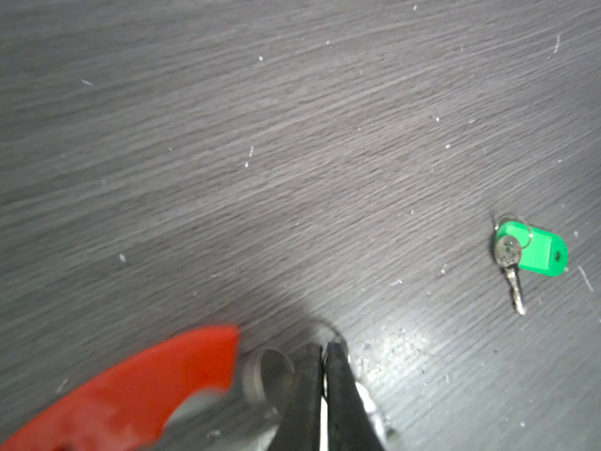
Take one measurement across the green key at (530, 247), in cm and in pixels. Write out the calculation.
True size ≈ 2.2 cm
Edge pixels: (524, 269), (537, 228)
Apparent size = √((537 − 524)² + (269 − 228)²) = 43 px
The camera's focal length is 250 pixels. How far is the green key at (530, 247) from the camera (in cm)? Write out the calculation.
Distance = focal length × true size ÷ apparent size = 250 × 2.2 ÷ 43 = 12.8 cm
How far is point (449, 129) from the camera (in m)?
0.134
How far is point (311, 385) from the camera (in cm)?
7.2
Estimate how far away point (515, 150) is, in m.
0.144
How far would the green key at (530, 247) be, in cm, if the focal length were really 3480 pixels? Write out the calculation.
Distance = focal length × true size ÷ apparent size = 3480 × 2.2 ÷ 43 = 178.0 cm
